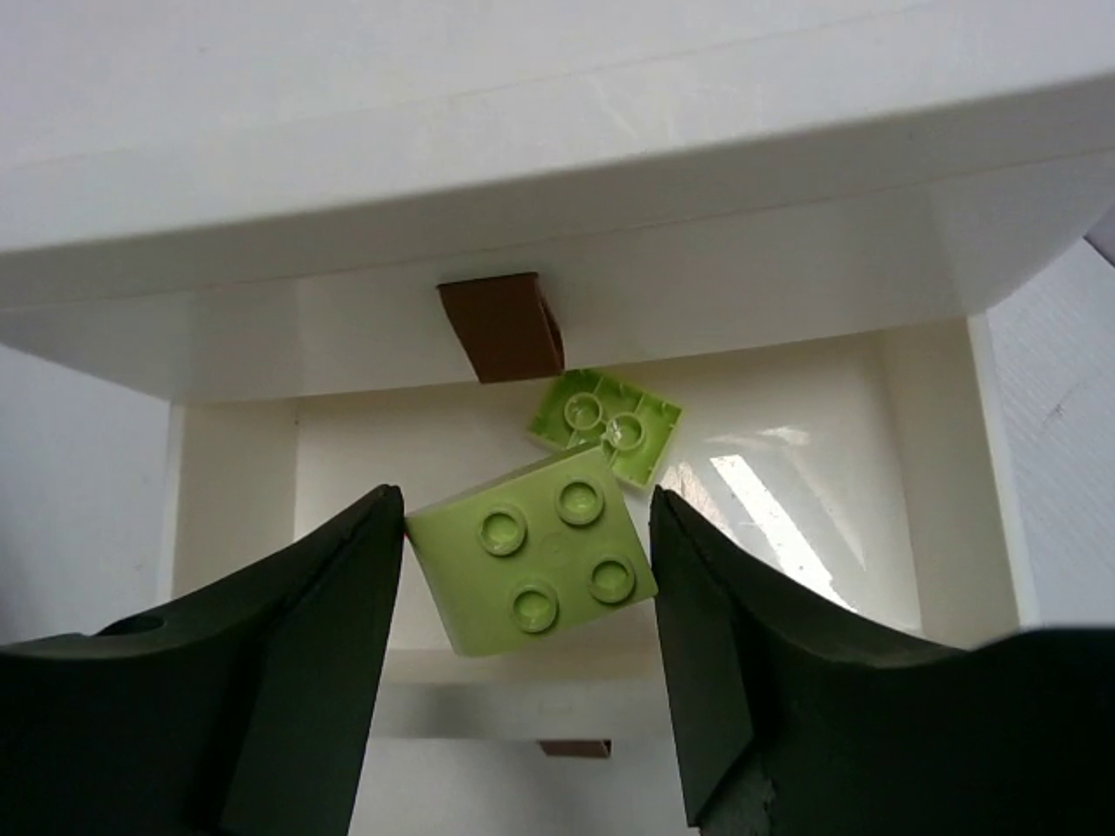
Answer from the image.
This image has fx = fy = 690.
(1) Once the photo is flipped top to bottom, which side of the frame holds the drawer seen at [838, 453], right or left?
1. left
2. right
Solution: 2
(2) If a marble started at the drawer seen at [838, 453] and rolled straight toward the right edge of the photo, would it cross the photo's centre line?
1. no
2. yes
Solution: 1
